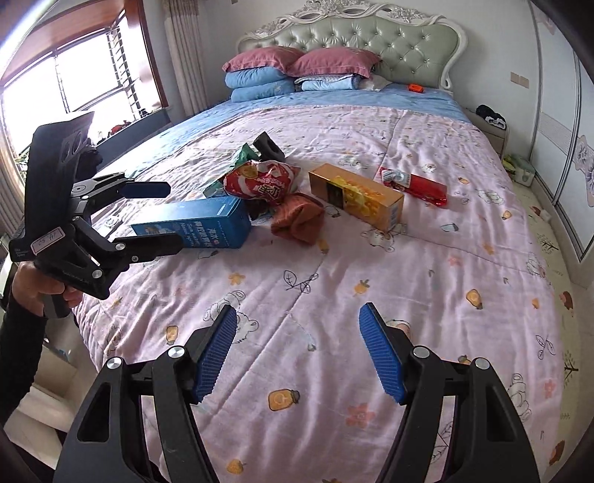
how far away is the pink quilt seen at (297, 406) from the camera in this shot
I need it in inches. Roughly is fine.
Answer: 5 in
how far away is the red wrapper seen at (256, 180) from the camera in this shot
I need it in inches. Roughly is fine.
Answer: 10 in
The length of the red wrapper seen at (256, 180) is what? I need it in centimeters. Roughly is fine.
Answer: 8 cm
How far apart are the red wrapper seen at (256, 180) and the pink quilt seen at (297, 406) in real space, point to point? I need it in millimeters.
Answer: 227 mm
